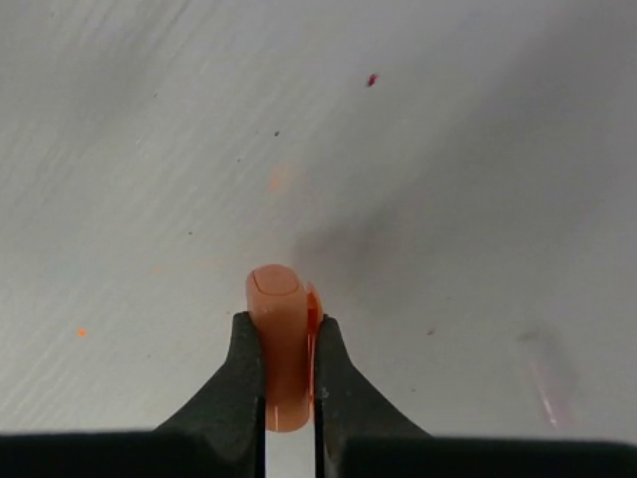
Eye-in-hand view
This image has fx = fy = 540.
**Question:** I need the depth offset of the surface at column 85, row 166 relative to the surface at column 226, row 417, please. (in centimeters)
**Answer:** 7.6 centimeters

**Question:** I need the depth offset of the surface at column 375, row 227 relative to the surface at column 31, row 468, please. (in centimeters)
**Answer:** 13.3 centimeters

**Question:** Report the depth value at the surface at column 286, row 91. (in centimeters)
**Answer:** 15.2 centimeters

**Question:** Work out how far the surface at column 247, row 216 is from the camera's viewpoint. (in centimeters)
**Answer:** 16.4 centimeters

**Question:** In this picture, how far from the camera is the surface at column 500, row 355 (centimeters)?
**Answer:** 18.1 centimeters

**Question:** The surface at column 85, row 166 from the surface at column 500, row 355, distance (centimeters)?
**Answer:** 14.4 centimeters

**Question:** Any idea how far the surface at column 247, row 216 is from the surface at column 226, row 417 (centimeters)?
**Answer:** 8.9 centimeters

